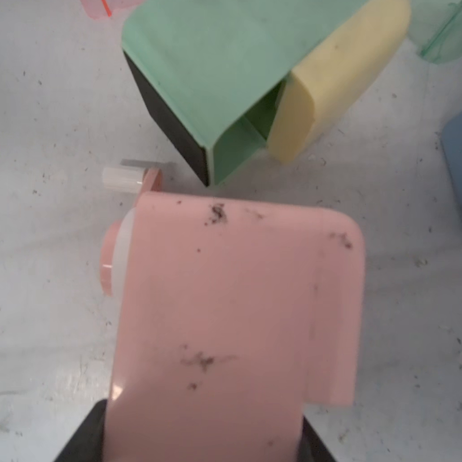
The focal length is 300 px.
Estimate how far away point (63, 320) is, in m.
0.146
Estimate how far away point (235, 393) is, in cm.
7.2
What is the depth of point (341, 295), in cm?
7.2
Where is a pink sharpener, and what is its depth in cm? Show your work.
Pixel: (236, 279)
Edges: (117, 336), (358, 345)
Apparent size = √((358 - 117)² + (345 - 336)²) = 241 px
Physical size ≈ 5.9 cm
Distance from the camera = focal length × physical size / apparent size = 300 × 5.9 / 241 = 7.3 cm
